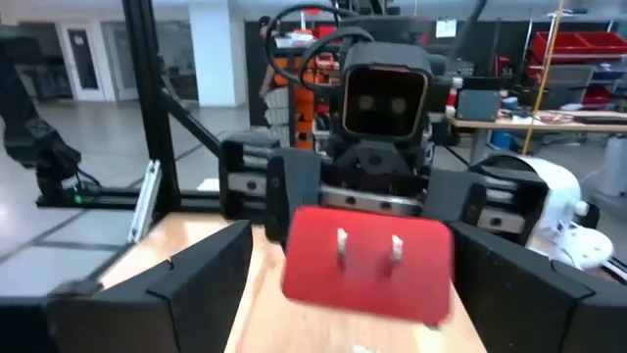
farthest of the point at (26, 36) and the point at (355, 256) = the point at (26, 36)
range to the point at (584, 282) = 6.1 cm
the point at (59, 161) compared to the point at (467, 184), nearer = the point at (467, 184)
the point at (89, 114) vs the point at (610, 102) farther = the point at (89, 114)
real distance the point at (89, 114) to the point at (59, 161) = 521.8 cm
